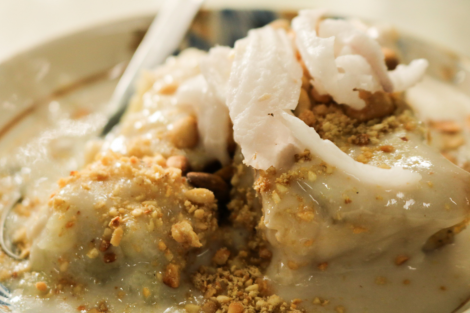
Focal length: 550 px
- bigger (the brown nut fragment at pixel (372, 106) or the white coconut strip at pixel (345, 159)): the white coconut strip
- the shredded coconut topping at pixel (263, 96) longest dimension: 3.4 cm
- width across the shredded coconut topping at pixel (263, 96): 1.7 cm
- the brown nut fragment at pixel (372, 106) measured width: 0.7 cm
